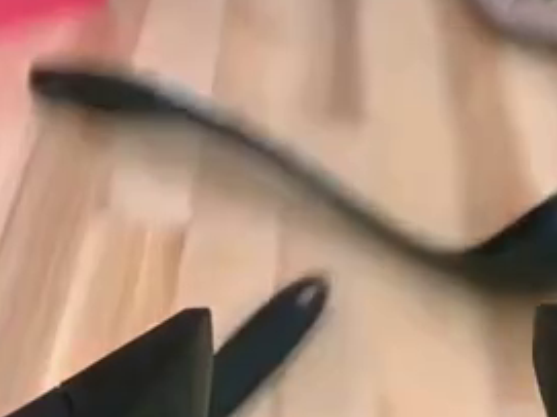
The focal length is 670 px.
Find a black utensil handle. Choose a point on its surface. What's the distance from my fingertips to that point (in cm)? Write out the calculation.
Where the fingertips would meet: at (384, 338), depth: about 11.0 cm
Black utensil handle: at (262, 346), depth: about 27.2 cm
Ahead = object depth - fingertip depth = 27.2 - 11.0 = 16.2 cm
Right of the fingertips: about -3.5 cm
Down from the fingertips: about 3.2 cm
Total distance = sqrt(ahead^2 + right^2 + down^2) = sqrt(16.2^2 + (-3.5)^2 + 3.2^2) = 16.9 cm
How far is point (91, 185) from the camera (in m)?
0.32
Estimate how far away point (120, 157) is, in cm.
33.1
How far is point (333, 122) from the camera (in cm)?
36.9
